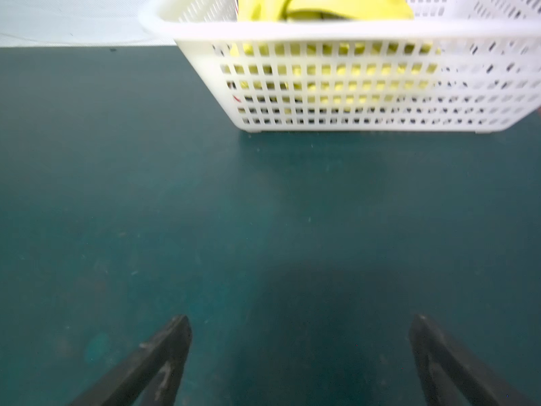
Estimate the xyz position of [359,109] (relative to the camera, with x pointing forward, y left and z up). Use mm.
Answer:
(207, -85, 82)

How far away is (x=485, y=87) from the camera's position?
0.158 meters

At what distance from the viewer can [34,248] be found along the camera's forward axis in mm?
200

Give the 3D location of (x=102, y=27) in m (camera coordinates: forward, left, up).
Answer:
(0.414, 0.283, 0.278)

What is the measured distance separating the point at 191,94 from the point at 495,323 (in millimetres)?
360

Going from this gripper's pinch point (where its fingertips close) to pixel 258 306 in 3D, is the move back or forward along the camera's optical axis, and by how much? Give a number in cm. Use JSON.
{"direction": "forward", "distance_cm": 6.0}

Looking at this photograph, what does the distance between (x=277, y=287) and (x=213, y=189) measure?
0.102 m

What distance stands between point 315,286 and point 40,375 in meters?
0.172

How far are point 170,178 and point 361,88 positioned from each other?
0.188 metres

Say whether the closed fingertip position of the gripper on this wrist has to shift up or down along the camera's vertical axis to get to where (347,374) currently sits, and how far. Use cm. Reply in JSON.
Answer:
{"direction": "down", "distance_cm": 4.3}

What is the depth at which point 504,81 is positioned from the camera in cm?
15.0

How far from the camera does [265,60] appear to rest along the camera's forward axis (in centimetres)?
16.7

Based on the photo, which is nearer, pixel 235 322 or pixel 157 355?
pixel 157 355

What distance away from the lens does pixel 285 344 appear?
0.141m

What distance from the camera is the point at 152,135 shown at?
10.44 inches

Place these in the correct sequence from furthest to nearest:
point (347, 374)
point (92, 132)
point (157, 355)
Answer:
point (92, 132) > point (347, 374) > point (157, 355)

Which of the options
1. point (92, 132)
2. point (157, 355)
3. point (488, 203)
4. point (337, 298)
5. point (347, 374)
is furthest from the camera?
point (92, 132)

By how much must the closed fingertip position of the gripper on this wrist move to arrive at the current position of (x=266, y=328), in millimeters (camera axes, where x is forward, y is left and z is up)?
(52, 12, -25)

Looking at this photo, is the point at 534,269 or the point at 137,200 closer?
the point at 534,269

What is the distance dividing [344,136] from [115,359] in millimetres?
247

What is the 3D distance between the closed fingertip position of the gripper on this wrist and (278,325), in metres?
0.057

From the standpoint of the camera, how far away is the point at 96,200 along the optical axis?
221mm

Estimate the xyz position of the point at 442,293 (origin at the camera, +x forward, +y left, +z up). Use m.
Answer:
(0.144, -0.117, -0.058)

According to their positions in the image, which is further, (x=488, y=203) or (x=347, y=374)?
(x=488, y=203)

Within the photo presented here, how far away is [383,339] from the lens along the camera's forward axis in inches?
5.31

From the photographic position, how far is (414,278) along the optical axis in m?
0.151

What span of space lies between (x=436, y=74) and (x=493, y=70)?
3.6 cm
